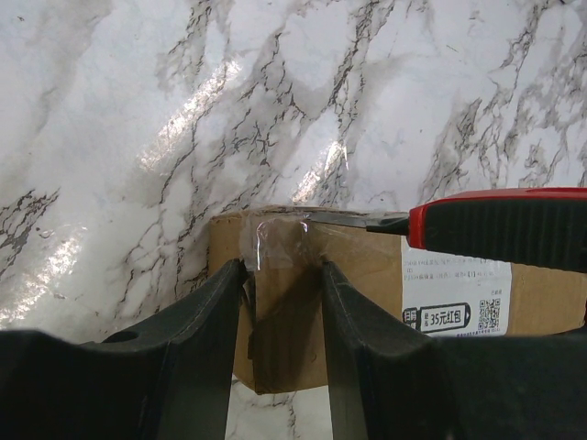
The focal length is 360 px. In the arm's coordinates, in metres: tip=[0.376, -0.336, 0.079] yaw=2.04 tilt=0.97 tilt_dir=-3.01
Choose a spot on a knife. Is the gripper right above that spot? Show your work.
Knife: at (495, 230)
Where the gripper would land: (280, 269)
Offset right in the picture ≈ 0.025 m
Offset up in the picture ≈ 0.016 m
Picture right, in the arm's axes = (cos(yaw), sin(yaw)) = (cos(2.04), sin(2.04)) = (-0.452, 0.892)
Picture up, in the arm's axes = (-sin(yaw), cos(yaw)) = (-0.892, -0.452)
Move = offset right × picture right + offset up × picture up = 0.025 × (-0.452, 0.892) + 0.016 × (-0.892, -0.452) = (-0.026, 0.015) m
New position = tip + move = (0.376, -0.336) + (-0.026, 0.015) = (0.350, -0.321) m
Length of the move = √((-0.026)² + 0.015²) = 0.030 m
Lined up (within 0.02 m)? 0.030 ≥ 0.02, so no
